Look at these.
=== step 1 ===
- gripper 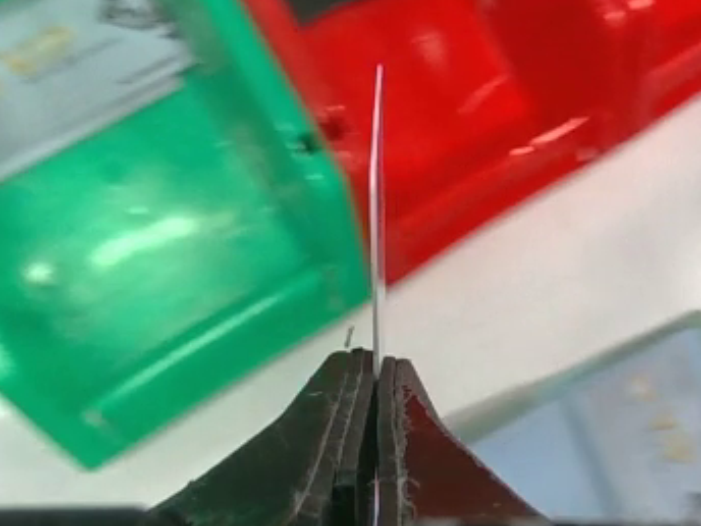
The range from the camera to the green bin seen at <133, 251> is 31.5 centimetres.
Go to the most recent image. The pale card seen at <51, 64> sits 31.0 centimetres from the camera.
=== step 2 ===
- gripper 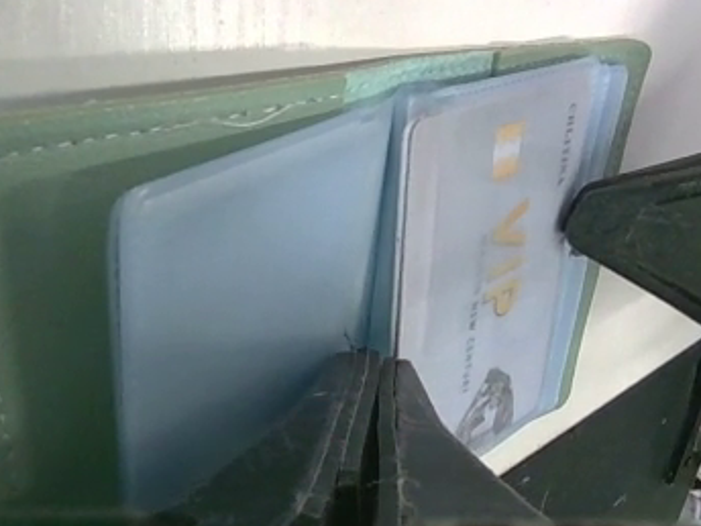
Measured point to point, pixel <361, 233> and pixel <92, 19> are 5.7 centimetres apart.
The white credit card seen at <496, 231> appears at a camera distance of 16.2 centimetres.
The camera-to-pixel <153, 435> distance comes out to 12.4 centimetres.
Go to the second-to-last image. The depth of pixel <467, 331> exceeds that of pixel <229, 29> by 8.5 centimetres.
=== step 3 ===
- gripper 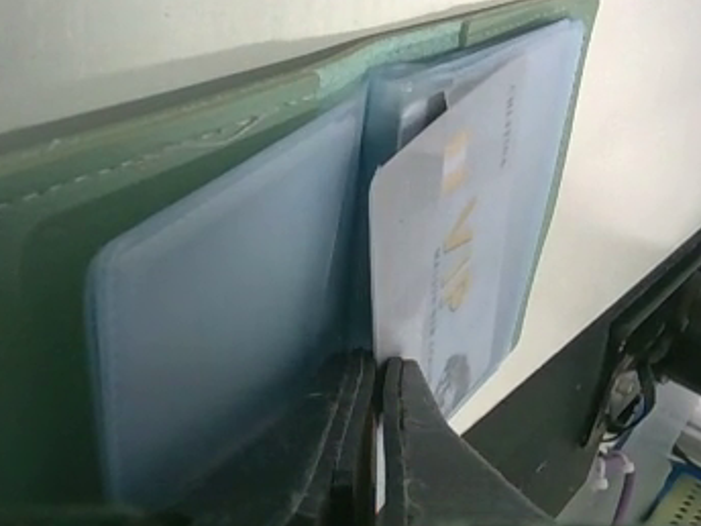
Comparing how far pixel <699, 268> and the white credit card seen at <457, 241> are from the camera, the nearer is the white credit card seen at <457, 241>.
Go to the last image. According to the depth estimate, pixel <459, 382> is 18.8 centimetres from the camera.
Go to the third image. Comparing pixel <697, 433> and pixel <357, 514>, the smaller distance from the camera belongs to pixel <357, 514>.
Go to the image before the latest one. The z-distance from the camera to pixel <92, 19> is 9.8 centimetres.
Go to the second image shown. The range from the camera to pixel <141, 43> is 10.4 centimetres.
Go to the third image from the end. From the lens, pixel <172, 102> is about 32.1 centimetres away.
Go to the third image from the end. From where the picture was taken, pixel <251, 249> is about 32.2 centimetres away.
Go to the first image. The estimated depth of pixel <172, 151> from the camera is 32.0 centimetres.
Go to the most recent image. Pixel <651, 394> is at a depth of 37.1 centimetres.
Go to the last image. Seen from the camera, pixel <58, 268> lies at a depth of 9.0 centimetres.
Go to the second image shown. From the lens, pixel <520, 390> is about 20.1 centimetres away.
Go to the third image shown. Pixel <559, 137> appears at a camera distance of 18.5 centimetres.
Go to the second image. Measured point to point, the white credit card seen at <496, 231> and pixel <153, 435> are 7.8 centimetres apart.
